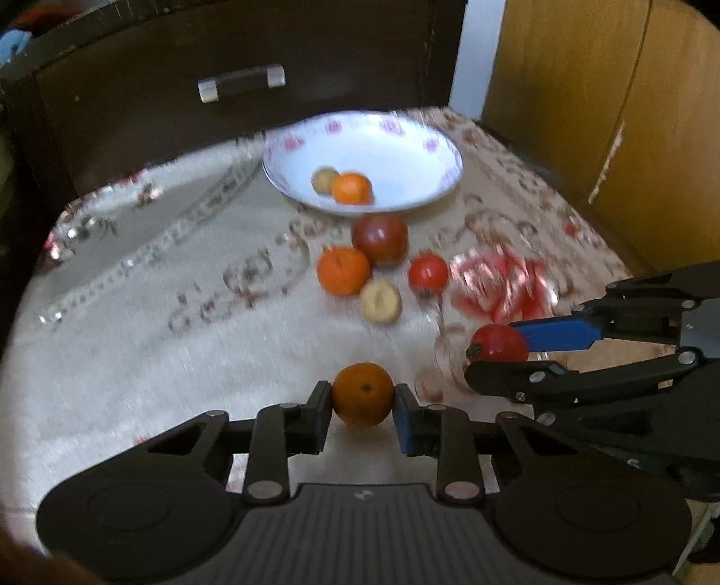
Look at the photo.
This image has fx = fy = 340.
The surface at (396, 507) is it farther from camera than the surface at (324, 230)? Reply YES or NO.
NO
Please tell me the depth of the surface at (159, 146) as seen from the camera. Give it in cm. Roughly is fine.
29
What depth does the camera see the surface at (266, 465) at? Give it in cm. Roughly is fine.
7
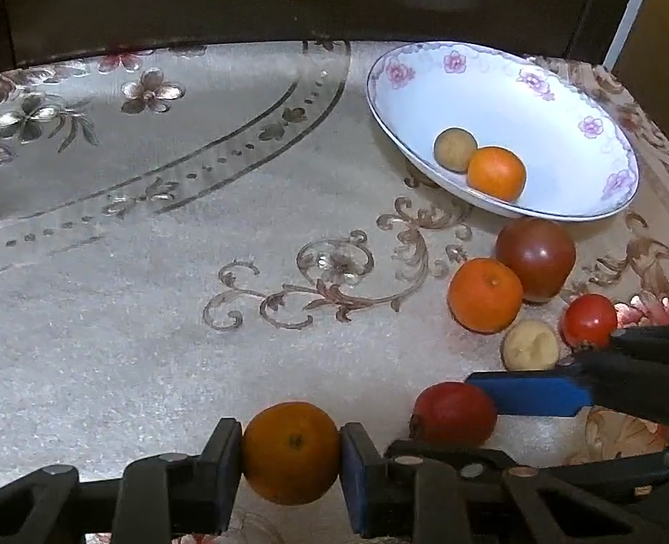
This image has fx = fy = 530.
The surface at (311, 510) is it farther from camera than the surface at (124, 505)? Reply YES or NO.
YES
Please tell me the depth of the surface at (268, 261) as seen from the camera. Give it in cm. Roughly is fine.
26
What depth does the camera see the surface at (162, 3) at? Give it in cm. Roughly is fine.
32
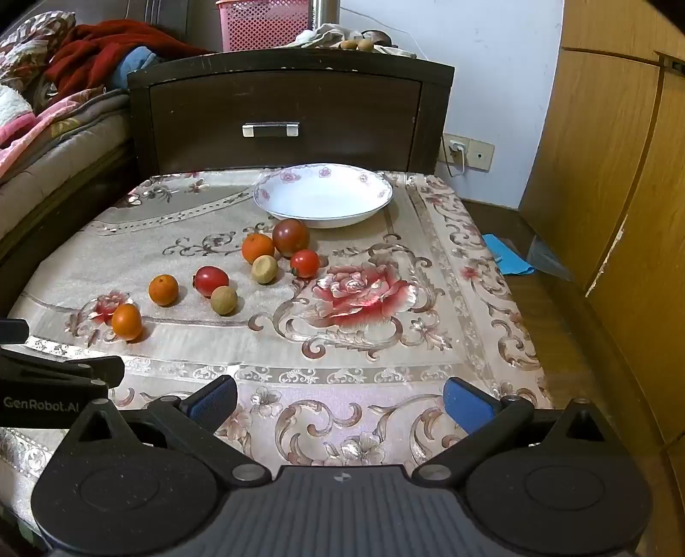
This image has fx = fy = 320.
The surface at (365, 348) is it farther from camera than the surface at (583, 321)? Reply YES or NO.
NO
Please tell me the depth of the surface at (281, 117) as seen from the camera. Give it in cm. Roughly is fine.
44
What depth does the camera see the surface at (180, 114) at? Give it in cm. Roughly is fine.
42
